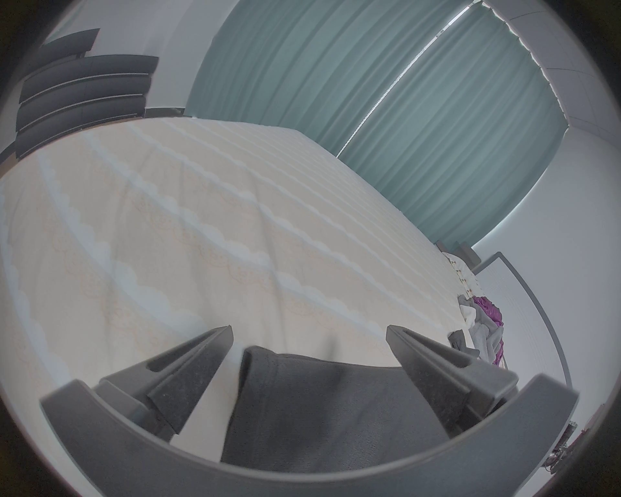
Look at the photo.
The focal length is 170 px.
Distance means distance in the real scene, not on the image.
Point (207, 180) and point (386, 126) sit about 146.2 cm from each other.
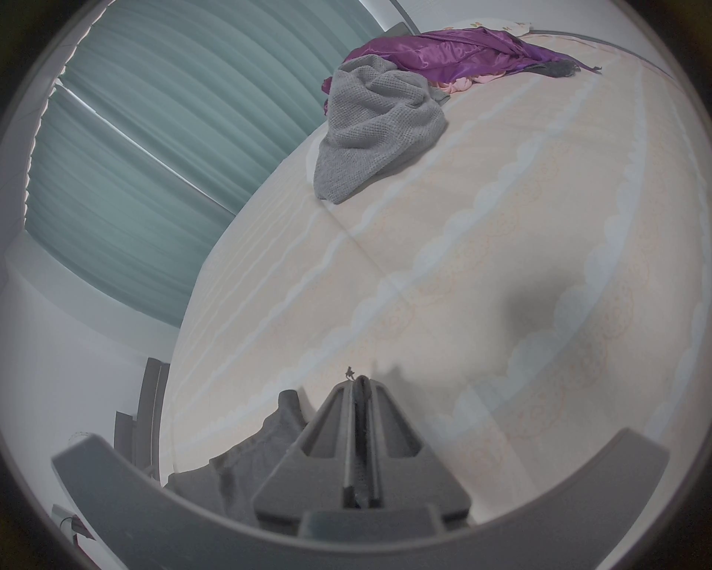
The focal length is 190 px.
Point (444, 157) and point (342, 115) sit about 11.9 cm from each other.
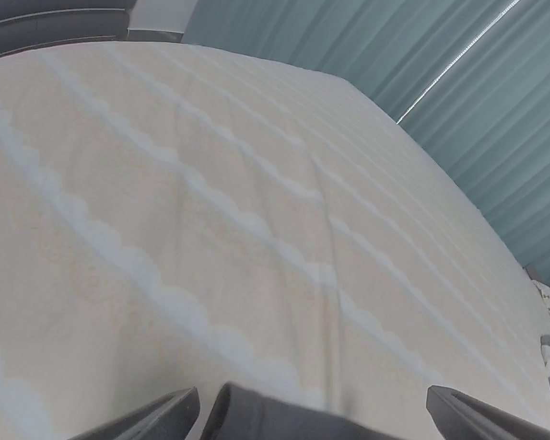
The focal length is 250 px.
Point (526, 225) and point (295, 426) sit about 189.0 cm from each other.
